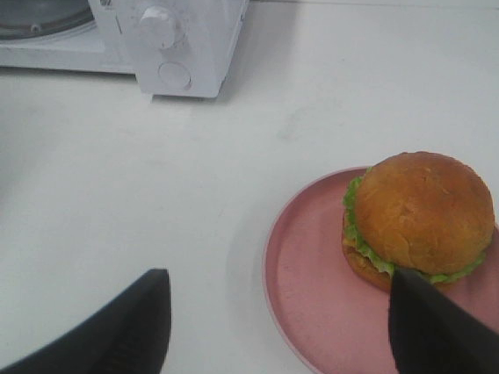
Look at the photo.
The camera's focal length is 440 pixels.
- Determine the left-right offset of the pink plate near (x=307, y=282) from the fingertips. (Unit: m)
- 0.028 metres to the right
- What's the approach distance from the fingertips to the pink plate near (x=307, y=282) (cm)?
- approximately 22.3 centimetres
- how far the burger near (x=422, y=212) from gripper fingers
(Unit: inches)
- approximately 8.0 inches
